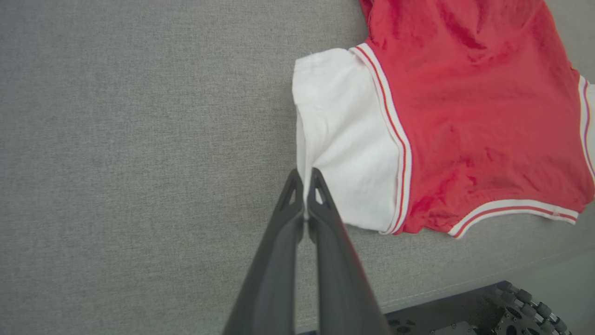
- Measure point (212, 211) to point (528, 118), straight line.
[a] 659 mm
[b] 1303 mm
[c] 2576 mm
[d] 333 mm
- [d]
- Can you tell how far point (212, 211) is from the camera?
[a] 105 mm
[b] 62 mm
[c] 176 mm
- [c]
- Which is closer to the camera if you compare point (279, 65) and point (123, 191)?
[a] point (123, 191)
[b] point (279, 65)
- [a]
